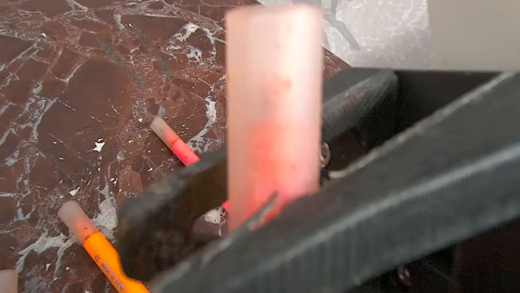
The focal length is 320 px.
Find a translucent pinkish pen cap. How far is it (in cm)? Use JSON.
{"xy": [73, 216], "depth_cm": 26.4}
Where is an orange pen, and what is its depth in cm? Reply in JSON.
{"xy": [95, 243], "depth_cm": 25.7}
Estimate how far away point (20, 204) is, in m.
0.27
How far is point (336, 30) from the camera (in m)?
0.65
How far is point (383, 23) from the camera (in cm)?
60.5
